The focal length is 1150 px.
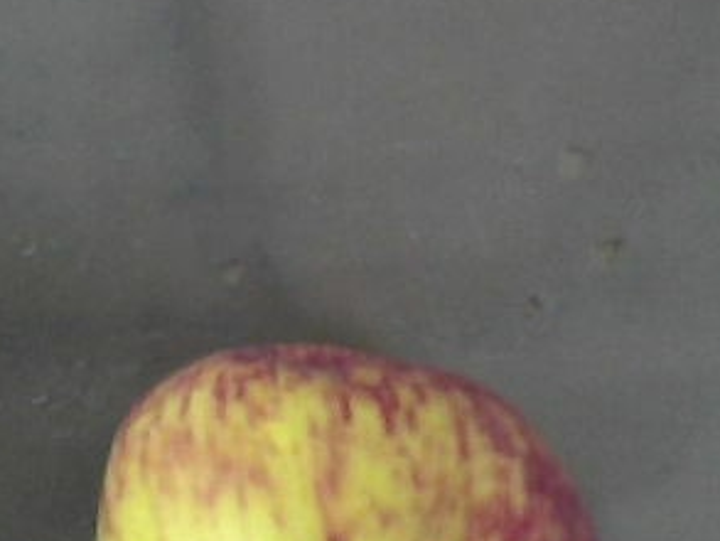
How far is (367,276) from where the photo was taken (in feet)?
0.54

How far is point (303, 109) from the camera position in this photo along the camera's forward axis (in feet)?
0.52

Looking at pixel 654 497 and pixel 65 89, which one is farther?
pixel 654 497

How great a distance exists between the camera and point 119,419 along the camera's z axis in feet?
0.55

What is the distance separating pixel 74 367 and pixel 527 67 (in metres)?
0.08

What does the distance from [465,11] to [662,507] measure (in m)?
0.08

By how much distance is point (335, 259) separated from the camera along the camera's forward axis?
164 mm

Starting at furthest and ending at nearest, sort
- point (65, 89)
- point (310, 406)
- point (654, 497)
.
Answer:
point (654, 497)
point (65, 89)
point (310, 406)

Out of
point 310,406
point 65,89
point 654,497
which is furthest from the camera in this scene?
point 654,497

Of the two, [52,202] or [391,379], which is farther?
[52,202]

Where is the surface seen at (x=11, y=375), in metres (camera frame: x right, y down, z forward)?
(-0.051, 0.015, 0.165)

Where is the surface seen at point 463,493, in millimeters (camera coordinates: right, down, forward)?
(10, 22, 118)

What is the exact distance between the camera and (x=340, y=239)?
164mm

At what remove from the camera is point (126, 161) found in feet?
0.52

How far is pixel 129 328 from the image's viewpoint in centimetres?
16.5

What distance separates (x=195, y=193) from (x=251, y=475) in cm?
5.5

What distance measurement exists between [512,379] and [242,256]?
0.143 feet

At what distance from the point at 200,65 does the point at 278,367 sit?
0.05 metres

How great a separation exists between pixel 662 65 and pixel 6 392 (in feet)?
0.34

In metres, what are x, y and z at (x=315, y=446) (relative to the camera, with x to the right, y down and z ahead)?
(-0.005, 0.018, 0.118)

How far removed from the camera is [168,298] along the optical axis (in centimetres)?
16.4

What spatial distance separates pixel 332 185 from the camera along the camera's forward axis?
0.530ft
